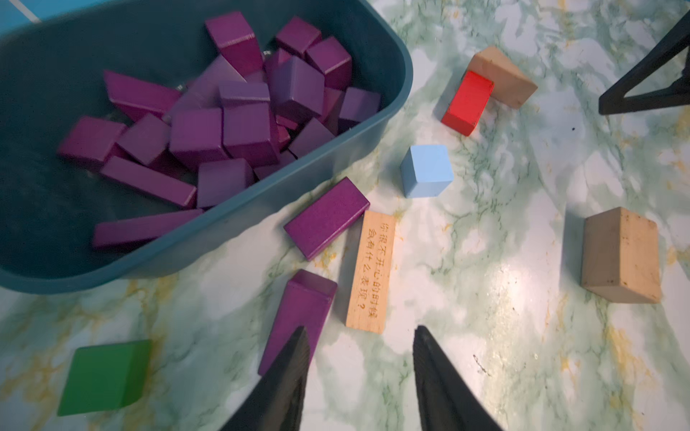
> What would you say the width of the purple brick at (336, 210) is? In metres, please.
0.029
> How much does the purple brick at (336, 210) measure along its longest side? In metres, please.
0.060
